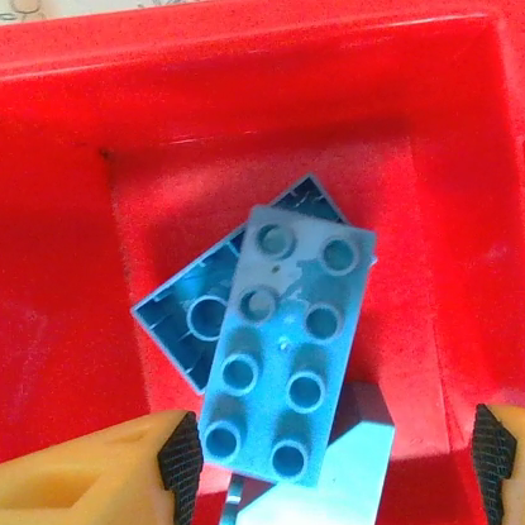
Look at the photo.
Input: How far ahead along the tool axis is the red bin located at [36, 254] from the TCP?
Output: 3.1 cm.
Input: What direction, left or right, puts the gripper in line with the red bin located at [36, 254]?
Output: Left.
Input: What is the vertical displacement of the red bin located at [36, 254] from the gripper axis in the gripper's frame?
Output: Up: 2.2 cm.
